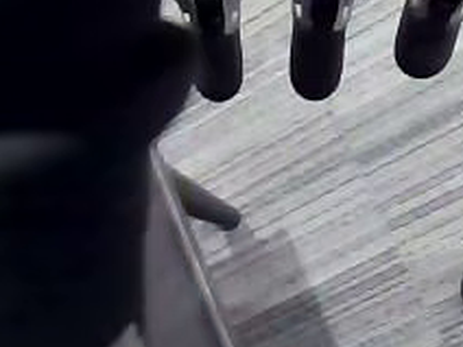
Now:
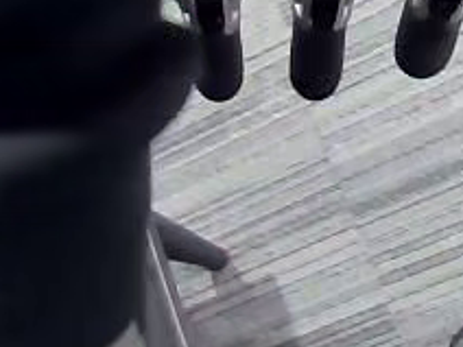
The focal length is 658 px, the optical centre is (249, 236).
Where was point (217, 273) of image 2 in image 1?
[230, 233]
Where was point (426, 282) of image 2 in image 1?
[436, 223]
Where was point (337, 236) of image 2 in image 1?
[346, 186]
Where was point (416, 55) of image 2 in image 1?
on the gripper
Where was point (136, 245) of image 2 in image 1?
on the gripper
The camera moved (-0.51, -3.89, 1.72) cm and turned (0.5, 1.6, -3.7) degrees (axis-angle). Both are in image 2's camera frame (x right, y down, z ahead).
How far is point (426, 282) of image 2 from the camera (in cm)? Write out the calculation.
Same point in image 1: (436, 223)
Lens distortion: small
Corrected for the turn = (436, 223) rotated by (-0.5, -1.6, 3.7) degrees = (417, 240)
Disparity in y = 240 - 282 = -42 px
Pixels from centre = 240 - 236 = 4 px
Depth = (focal length · move down - pixels from centre · move ahead) / disparity = (658 · (-3.89) - 4 · 1.72) / (-42) = (-2559.62 - 6.88) / (-42) = -2566.5 / (-42) = 61.1 cm
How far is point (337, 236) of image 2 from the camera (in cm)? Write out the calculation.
Same point in image 1: (346, 186)
Lens distortion: small
Corrected for the turn = (346, 186) rotated by (-0.5, -1.6, 3.7) degrees = (330, 198)
Disparity in y = 198 - 236 = -38 px
Pixels from centre = 198 - 236 = -38 px
Depth = (focal length · move down - pixels from centre · move ahead) / disparity = (658 · (-3.89) - (-38) · 1.72) / (-38) = (-2559.62 - (-65.36)) / (-38) = -2494.26 / (-38) = 65.6 cm
